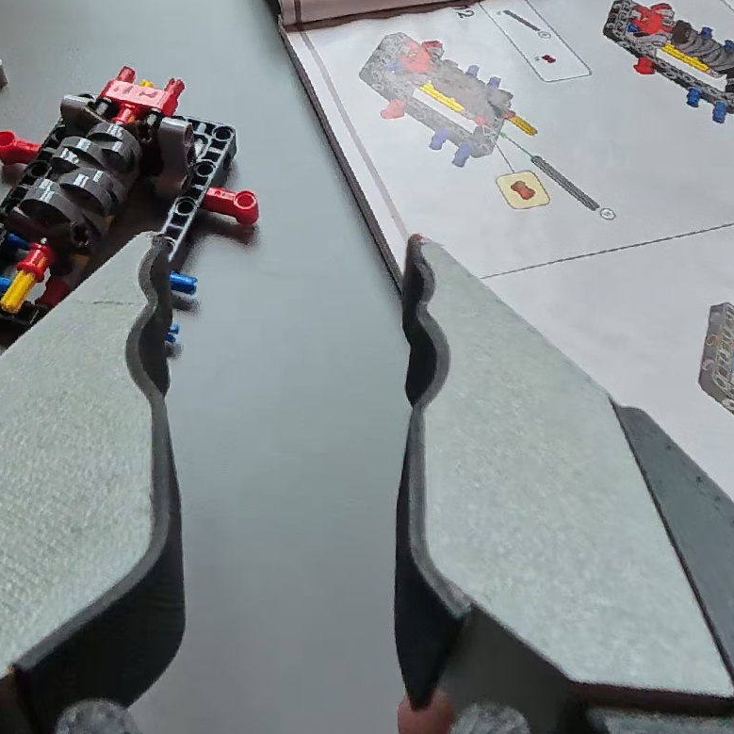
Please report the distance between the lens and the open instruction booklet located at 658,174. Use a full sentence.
The camera sees the open instruction booklet located at 658,174 at a depth of 250 mm.

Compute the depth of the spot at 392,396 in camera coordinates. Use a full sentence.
By my estimate, the spot at 392,396 is 201 mm from the camera.

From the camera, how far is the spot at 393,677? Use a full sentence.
The z-distance from the camera to the spot at 393,677 is 165 mm.

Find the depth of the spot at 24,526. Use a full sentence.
The distance from the camera to the spot at 24,526 is 74 mm.

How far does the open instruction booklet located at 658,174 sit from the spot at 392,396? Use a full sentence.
A straight line from the spot at 392,396 to the open instruction booklet located at 658,174 would be 120 mm long.

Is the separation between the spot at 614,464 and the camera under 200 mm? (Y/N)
Y

